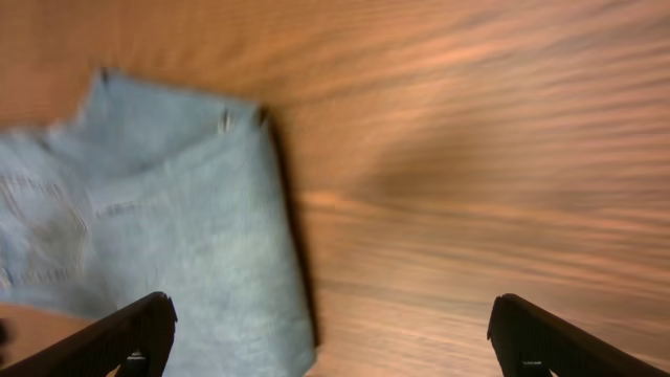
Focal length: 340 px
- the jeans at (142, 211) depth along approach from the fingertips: 22.4 centimeters
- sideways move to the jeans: left by 19.1 centimeters
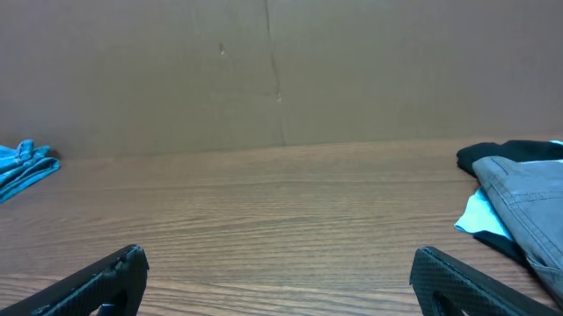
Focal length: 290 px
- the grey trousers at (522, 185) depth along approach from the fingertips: 22.2 centimeters
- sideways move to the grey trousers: right by 28.9 centimeters
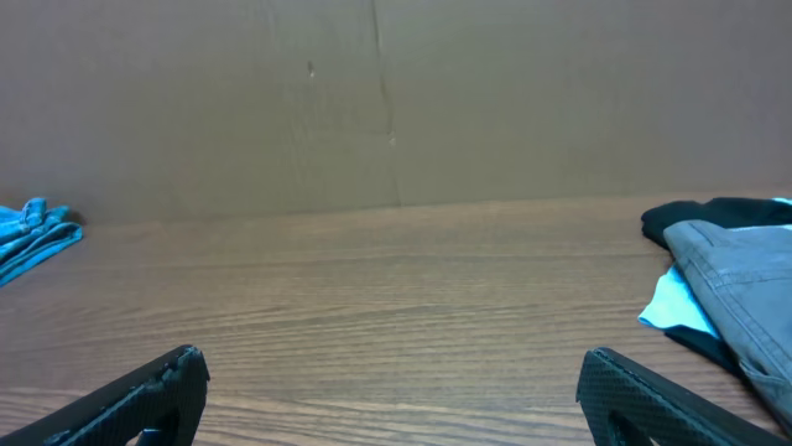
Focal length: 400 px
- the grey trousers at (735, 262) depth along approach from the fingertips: 22.2 centimeters
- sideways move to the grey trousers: right by 28.8 centimeters
